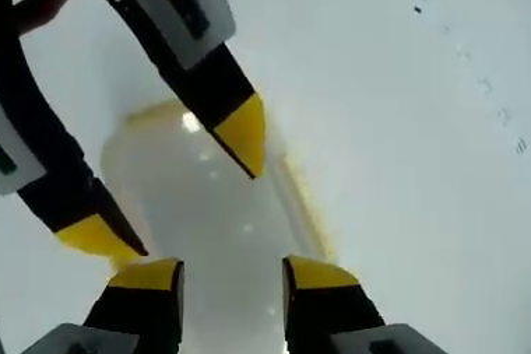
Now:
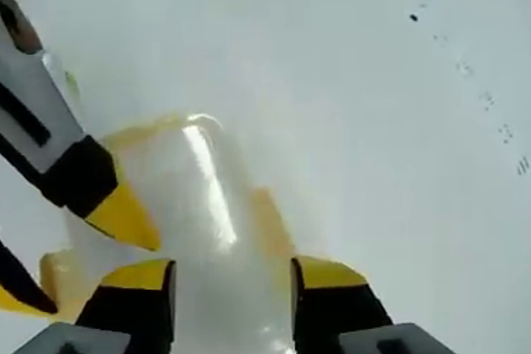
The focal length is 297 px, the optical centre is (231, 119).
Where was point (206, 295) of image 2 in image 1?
[229, 273]
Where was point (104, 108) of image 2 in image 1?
[121, 94]
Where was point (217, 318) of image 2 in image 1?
[241, 295]
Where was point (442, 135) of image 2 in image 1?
[445, 118]
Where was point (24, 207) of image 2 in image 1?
hidden
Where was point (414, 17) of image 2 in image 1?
[417, 9]
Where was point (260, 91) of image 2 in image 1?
[276, 76]
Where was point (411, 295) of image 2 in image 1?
[423, 269]
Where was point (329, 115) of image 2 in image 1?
[341, 99]
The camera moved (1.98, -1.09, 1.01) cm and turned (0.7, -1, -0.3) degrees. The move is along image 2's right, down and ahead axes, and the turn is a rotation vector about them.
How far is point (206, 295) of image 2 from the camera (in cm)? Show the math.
Same point in image 1: (229, 273)
Lens distortion: too large to triangulate
Depth ~ 18.4 cm
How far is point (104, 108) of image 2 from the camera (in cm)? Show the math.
Same point in image 1: (121, 94)
Lens distortion: too large to triangulate
Depth ~ 25.9 cm
